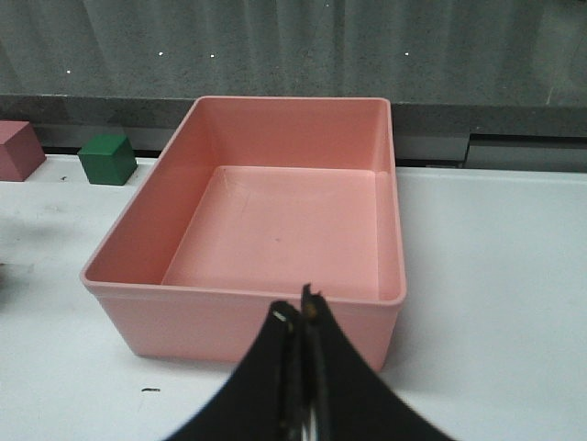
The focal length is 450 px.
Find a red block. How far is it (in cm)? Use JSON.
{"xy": [21, 152], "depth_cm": 62.1}
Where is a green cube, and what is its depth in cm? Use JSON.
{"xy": [106, 156], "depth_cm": 58.0}
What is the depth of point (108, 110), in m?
0.618
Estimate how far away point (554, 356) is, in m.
0.384
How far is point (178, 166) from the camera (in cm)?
50.2
